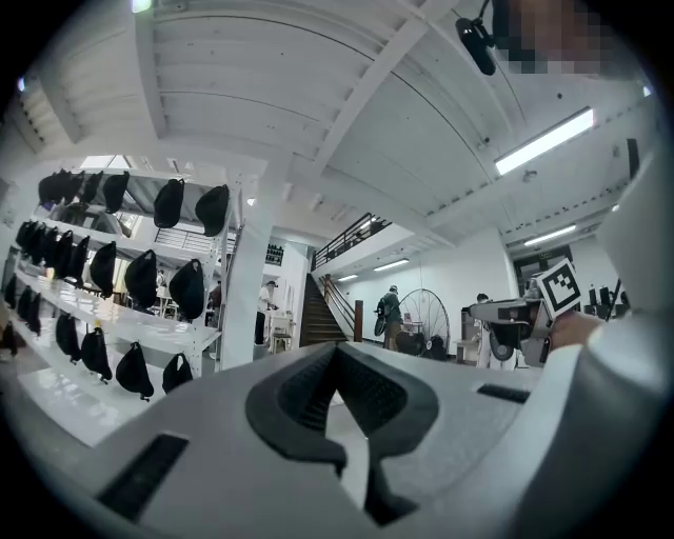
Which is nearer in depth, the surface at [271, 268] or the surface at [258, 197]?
The surface at [258, 197]

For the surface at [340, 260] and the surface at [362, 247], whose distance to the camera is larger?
The surface at [340, 260]

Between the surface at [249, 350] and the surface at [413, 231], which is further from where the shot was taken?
The surface at [413, 231]

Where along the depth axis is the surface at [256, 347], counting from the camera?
3.0 m

